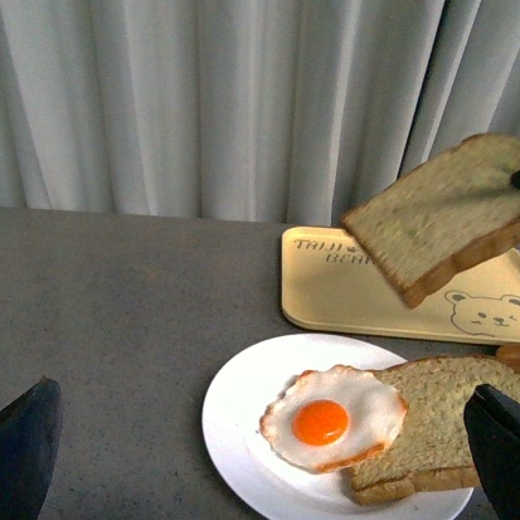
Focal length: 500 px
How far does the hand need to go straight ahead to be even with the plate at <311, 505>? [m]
0.143
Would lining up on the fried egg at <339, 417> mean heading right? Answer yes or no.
yes
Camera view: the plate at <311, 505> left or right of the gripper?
right
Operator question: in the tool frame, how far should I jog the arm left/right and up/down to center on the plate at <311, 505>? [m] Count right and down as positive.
0.057, 0.224
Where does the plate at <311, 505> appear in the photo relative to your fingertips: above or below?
below
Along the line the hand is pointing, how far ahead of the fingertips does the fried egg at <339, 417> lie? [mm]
201
